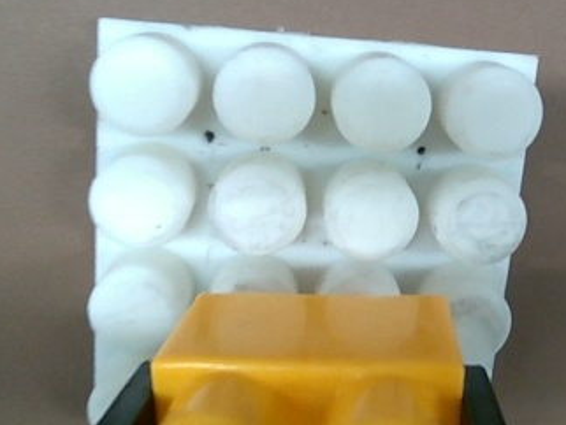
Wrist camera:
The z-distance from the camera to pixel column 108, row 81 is 17.5 centimetres.
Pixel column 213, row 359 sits 14.2 centimetres from the camera.
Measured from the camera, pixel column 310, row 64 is 19.0 centimetres away.
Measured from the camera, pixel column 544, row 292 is 22.0 centimetres away.
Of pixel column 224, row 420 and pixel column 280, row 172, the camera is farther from pixel column 280, row 172.
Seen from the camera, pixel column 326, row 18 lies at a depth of 19.4 centimetres.
